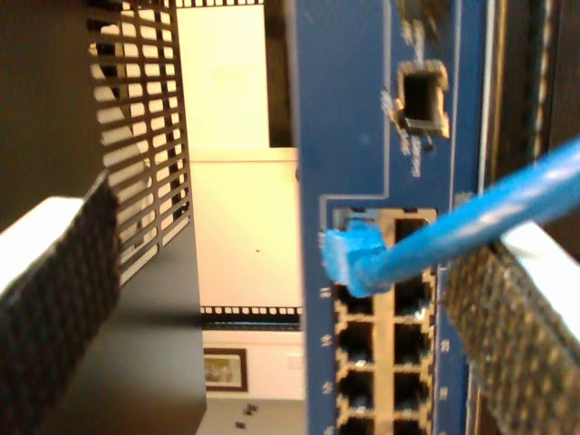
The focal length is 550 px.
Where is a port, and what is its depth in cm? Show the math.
Location: (411, 393)
Edges: (411, 373), (411, 410)
Size in the image = 410 − 373 = 37 px
Actual size ≈ 1.3 cm
Depth = focal length × actual size ÷ size in the image = 550 × 1.3 ÷ 37 = 19.3 cm
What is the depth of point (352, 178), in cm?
17.7
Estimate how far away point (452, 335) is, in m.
0.192
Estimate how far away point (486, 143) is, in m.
0.163
